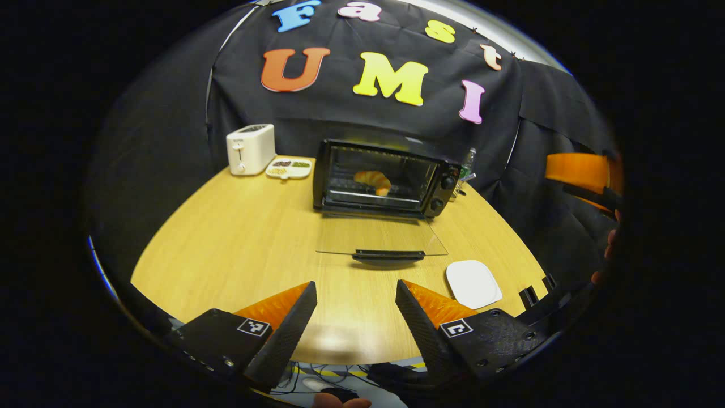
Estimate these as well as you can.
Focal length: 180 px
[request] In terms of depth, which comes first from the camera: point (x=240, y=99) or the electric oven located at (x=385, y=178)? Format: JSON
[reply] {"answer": "electric oven located at (x=385, y=178)"}
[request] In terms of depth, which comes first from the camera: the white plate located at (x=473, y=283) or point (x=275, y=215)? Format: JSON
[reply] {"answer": "white plate located at (x=473, y=283)"}
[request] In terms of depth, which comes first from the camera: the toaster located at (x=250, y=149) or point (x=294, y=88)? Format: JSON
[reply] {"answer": "toaster located at (x=250, y=149)"}
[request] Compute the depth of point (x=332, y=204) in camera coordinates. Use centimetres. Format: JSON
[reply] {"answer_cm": 39.7}
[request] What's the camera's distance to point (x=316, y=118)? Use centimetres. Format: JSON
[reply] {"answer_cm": 67.1}
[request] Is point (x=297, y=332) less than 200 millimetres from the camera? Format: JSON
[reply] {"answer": true}
